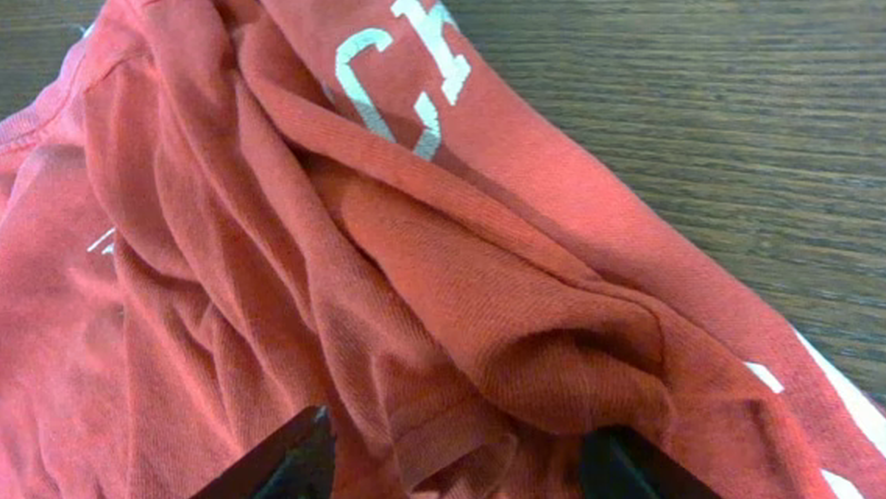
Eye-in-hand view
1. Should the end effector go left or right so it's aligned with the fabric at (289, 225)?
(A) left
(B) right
A
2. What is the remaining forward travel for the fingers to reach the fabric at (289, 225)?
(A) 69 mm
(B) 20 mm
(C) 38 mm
C
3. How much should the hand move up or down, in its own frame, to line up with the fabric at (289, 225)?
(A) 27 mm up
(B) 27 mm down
A
